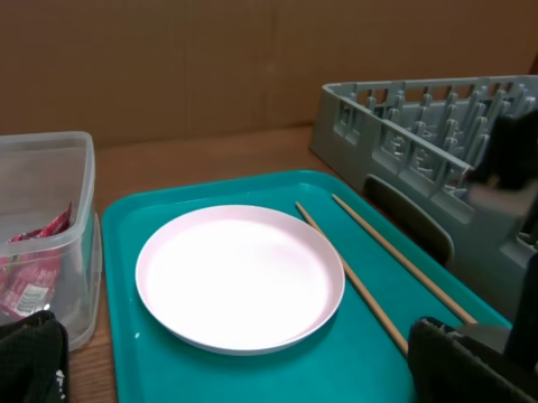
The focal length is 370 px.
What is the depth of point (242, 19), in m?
0.556
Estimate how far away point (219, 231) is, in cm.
39.0
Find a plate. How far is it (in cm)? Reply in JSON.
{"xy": [241, 278], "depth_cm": 33.9}
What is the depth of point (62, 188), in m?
0.382
